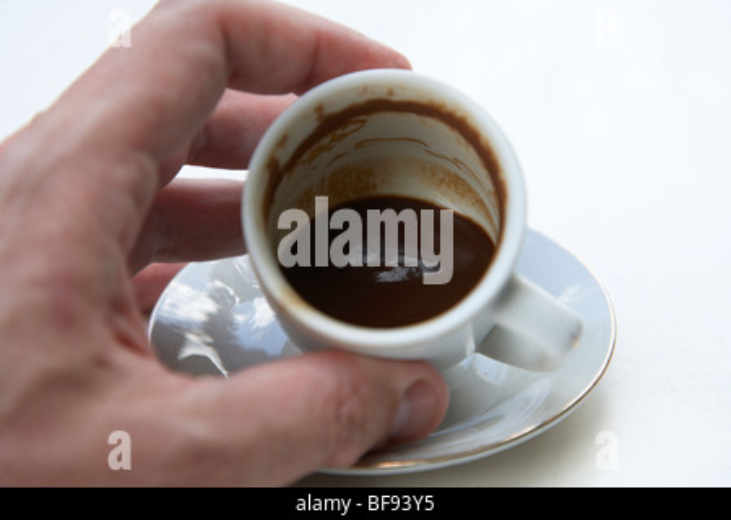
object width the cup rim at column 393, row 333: 6.1 cm
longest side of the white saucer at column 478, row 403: 11.3 cm
